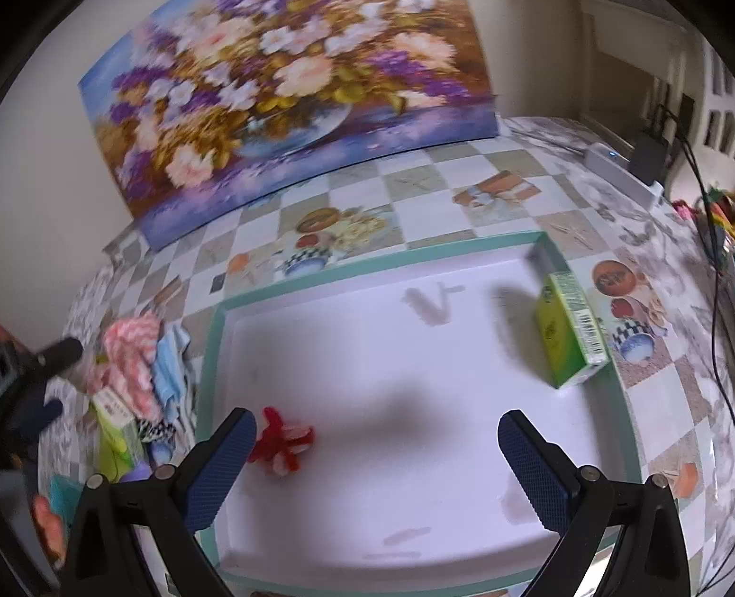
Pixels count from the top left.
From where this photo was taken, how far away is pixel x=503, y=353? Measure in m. 0.187 m.
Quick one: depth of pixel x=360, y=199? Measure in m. 0.322 m.
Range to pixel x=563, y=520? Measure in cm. 4.7 cm.
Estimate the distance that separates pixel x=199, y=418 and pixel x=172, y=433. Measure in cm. 7.0 cm.
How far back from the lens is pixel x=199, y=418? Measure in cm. 18.6 cm.
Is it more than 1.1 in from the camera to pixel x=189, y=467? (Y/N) Y.
